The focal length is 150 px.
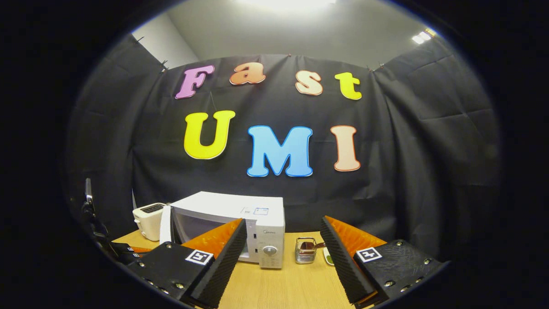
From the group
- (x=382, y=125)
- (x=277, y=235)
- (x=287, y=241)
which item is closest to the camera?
(x=277, y=235)

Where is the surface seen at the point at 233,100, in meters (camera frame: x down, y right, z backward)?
(-0.359, -0.242, -0.790)

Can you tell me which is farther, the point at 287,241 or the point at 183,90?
the point at 183,90

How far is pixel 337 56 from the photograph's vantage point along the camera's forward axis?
915 mm

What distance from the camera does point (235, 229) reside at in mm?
118

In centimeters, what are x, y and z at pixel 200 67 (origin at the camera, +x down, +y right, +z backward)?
(-74.1, -56.8, -81.0)

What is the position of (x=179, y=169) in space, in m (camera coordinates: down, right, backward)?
(0.097, -0.565, -0.729)

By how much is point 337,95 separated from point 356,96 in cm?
13.7

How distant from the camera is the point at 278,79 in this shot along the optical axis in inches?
32.08

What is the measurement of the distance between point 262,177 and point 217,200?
0.284 metres

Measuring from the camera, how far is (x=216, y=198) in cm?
55.1

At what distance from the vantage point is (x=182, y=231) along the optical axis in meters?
0.386

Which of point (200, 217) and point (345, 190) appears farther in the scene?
point (345, 190)

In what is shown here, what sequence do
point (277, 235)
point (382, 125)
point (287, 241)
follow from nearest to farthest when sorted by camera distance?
1. point (277, 235)
2. point (287, 241)
3. point (382, 125)

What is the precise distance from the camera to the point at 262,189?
73.4 centimetres

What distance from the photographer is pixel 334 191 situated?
28.60 inches

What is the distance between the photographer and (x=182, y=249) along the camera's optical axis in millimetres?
64

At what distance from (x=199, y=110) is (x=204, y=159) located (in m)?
0.340

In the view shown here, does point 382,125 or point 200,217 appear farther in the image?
point 382,125

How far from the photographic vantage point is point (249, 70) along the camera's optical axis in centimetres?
82.2

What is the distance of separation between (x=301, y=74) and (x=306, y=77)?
0.133 feet

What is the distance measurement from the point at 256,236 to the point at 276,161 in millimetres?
458

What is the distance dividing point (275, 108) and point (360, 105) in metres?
0.561
